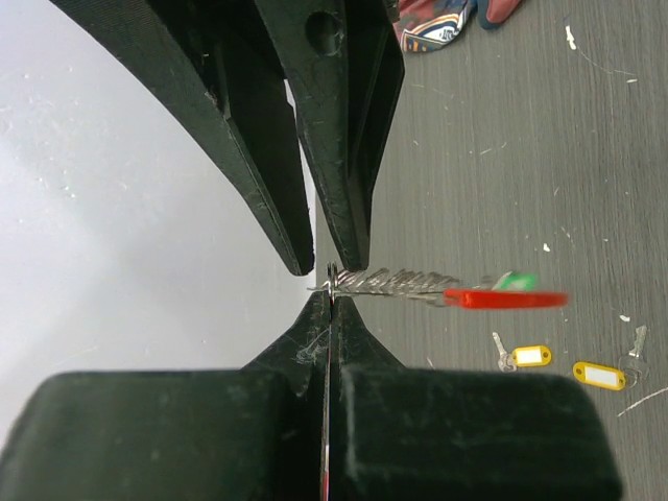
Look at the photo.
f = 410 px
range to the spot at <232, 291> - 81.1 cm.
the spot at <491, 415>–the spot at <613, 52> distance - 51.8 cm.
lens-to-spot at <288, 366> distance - 8.0 cm.
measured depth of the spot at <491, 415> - 3.3 cm.
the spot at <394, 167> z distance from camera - 68.9 cm.
